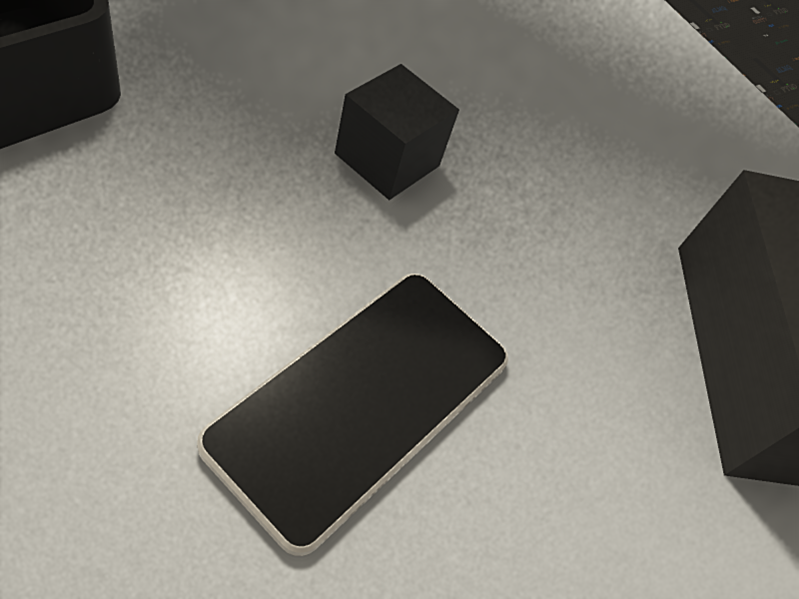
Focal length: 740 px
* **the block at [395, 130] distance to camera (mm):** 391
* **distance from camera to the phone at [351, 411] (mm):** 337
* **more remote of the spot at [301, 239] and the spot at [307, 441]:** spot at [301, 239]
